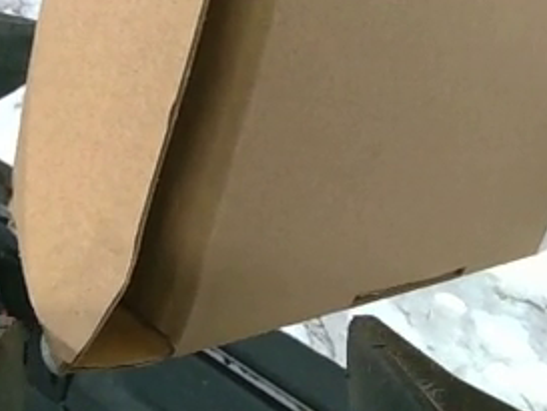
Query: For the point at <363, 347> and the point at <503, 389>, which is farther from the camera?
Result: The point at <503, 389>.
Query: How far is it from the paper box located at <371, 29> over to the point at <503, 389> in cm?
Result: Roughly 19.4cm.
Query: Distance of the point at <239, 159> relative to the point at <407, 201> in cm?
Result: Roughly 6.6cm.
Query: Which is the far one, the point at <439, 249> or the paper box located at <371, 29>?
Result: The point at <439, 249>.
Query: Estimate the distance between the camera and the point at <487, 189>. I need it in cm.
Result: Roughly 22.7cm.
Query: How much farther away does the point at <407, 201> sit than the point at <93, 351> in cm?
Result: Roughly 5.3cm.
Query: Would you say the point at <239, 159> sits under 20cm away from the camera? (Y/N)
Result: Y.
